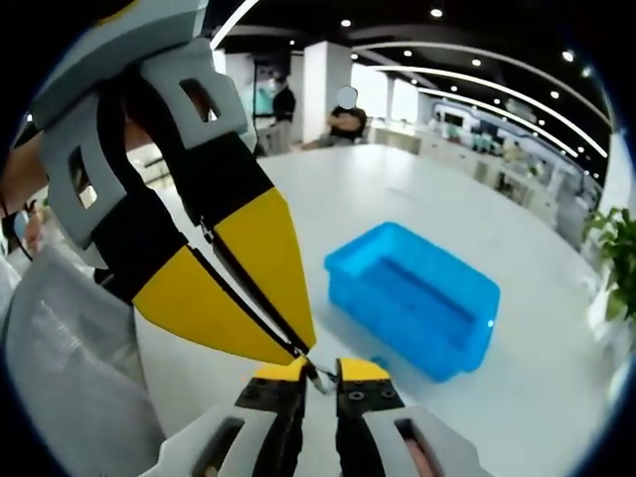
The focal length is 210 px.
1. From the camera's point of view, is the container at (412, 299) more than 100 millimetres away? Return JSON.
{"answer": true}
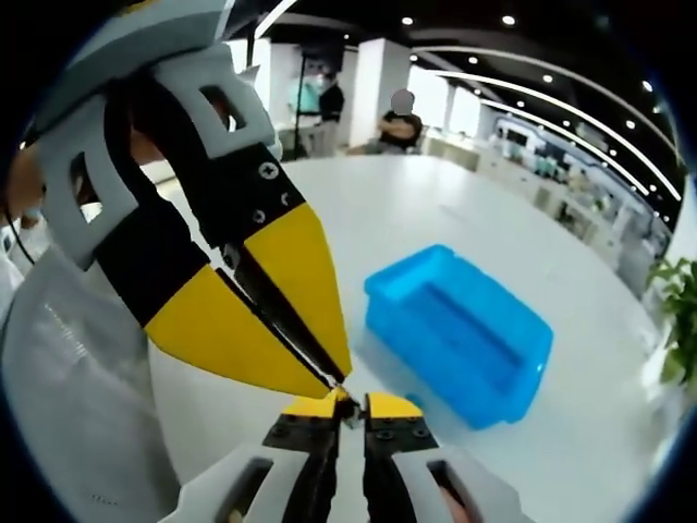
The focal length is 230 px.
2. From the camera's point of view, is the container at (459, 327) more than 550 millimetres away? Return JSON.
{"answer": false}
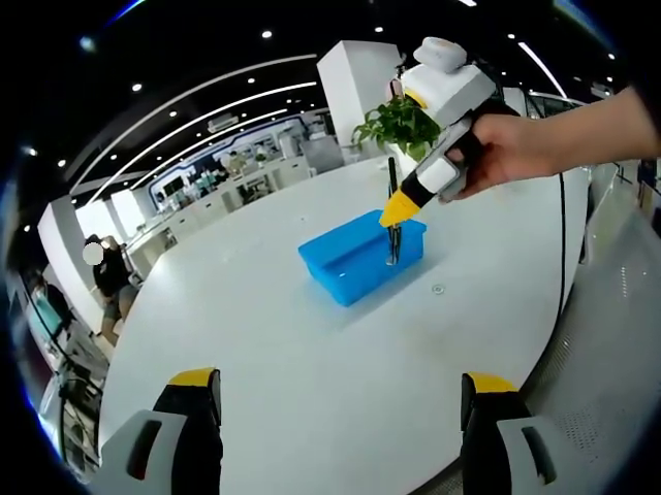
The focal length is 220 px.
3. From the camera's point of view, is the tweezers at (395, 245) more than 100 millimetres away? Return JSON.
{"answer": true}
